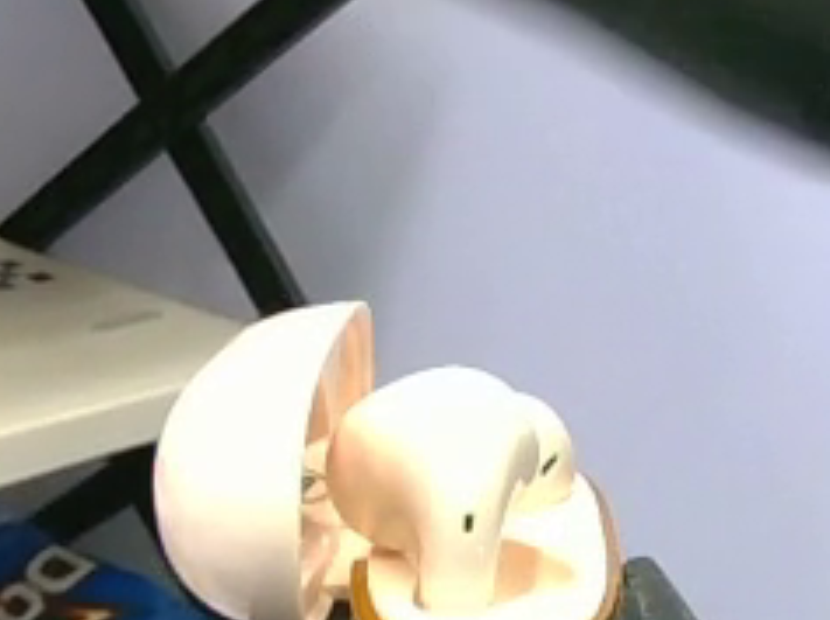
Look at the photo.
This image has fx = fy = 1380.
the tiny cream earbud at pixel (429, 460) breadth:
1.6 cm
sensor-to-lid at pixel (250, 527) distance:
10.5 cm
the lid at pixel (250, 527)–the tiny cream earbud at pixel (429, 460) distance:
1.5 cm
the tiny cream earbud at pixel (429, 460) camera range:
11.1 cm
